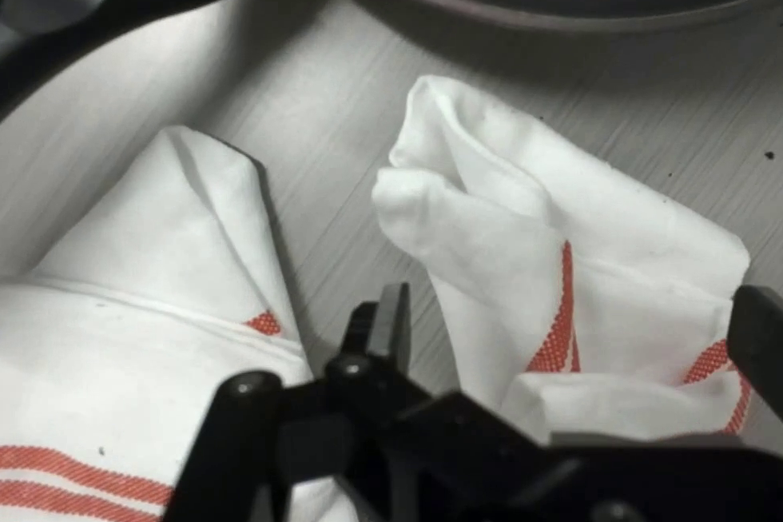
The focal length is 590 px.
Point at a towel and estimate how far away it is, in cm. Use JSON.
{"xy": [586, 275], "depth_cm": 20.9}
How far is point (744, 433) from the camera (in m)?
0.246
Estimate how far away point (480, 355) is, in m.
0.200
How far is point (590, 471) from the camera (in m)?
0.079
